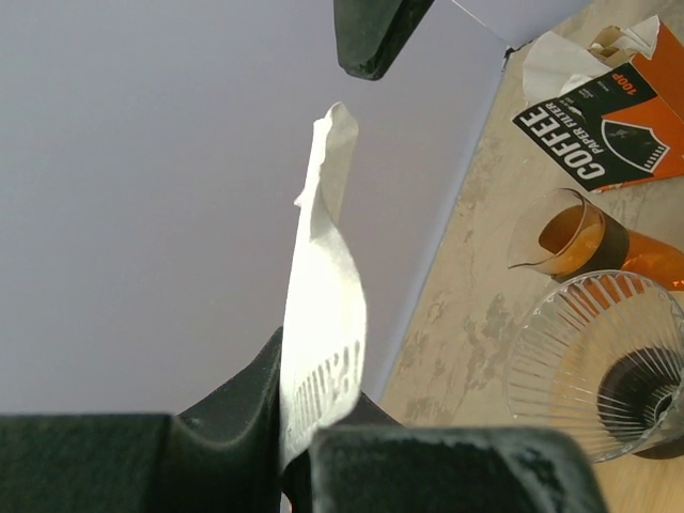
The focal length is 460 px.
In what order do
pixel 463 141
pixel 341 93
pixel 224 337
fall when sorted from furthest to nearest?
pixel 463 141 > pixel 341 93 > pixel 224 337

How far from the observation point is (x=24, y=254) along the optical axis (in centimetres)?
55.7

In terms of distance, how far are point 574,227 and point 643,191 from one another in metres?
0.132

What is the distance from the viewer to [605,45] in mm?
416

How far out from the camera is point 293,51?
743 mm

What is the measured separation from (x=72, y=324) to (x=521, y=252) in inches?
21.40

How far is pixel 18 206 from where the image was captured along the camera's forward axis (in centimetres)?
55.6

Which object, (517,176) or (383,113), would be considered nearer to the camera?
(517,176)

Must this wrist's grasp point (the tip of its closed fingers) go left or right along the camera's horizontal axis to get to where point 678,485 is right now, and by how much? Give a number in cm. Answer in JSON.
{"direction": "right", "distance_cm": 16.4}

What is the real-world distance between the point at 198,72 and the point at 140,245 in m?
0.271

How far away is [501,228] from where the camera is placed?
26.02 inches

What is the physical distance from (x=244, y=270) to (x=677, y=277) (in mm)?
515

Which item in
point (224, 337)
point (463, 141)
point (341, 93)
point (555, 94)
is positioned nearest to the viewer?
point (555, 94)

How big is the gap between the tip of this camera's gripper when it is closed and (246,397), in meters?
0.056

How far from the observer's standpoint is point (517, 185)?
67.6cm

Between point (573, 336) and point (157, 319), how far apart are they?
0.524m

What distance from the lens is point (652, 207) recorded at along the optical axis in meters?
0.461

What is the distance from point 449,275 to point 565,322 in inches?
17.29

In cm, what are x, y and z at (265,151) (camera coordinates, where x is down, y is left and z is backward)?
(-16.3, 11.9, -71.0)

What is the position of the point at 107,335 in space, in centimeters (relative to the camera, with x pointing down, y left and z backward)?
(10.5, 31.3, -59.7)

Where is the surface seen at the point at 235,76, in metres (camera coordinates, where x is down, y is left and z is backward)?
(-0.276, 0.164, -0.698)

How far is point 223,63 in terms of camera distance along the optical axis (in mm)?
691

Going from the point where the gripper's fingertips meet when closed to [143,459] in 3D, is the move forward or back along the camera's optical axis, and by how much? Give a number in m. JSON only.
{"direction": "back", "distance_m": 0.115}

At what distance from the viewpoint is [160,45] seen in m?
0.648

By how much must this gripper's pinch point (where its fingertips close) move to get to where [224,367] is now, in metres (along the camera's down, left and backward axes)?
(0.135, 0.157, -0.513)

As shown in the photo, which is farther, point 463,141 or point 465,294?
point 463,141

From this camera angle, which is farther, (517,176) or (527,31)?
(527,31)
